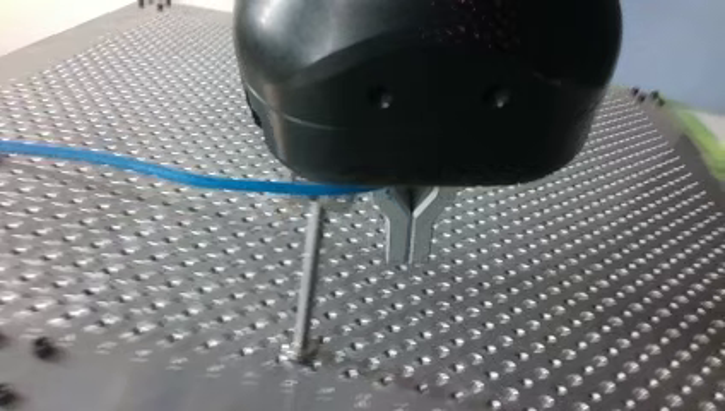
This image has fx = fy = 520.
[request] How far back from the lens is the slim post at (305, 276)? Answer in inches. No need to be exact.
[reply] ~10 in
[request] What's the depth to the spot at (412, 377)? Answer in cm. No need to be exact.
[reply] ~29 cm
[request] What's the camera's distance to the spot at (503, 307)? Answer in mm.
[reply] ~352 mm
